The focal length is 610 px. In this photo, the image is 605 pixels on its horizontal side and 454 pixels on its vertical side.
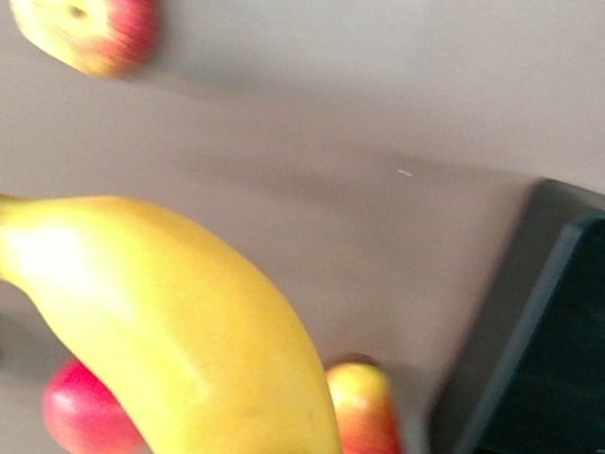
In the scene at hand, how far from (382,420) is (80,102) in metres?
0.294

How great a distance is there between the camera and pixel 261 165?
0.407m

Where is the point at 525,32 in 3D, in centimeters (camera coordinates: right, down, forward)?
(13.4, -11.6, 36.9)

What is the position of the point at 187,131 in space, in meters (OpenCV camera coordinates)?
(-0.073, -0.061, 0.402)

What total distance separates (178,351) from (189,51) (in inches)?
11.95

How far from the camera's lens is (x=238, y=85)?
391mm

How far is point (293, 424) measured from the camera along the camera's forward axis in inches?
4.65

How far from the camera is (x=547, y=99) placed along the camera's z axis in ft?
1.254

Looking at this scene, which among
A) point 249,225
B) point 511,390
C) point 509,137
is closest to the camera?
point 509,137

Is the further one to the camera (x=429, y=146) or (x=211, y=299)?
(x=429, y=146)

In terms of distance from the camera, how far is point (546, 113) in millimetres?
385

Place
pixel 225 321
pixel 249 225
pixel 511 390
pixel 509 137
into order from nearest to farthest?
pixel 225 321
pixel 509 137
pixel 249 225
pixel 511 390

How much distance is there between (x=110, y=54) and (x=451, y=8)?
19.6 cm

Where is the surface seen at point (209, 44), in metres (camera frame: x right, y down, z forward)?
(-0.056, -0.110, 0.383)

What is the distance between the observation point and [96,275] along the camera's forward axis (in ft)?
0.400

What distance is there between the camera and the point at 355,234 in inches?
16.55

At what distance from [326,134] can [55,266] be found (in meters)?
0.288

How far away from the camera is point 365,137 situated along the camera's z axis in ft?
1.303

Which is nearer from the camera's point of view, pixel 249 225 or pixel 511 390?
pixel 249 225

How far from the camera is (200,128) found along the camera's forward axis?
0.401 meters

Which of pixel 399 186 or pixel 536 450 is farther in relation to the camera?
pixel 536 450

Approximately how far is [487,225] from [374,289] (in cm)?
9.0

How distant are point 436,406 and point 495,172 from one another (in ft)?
0.612
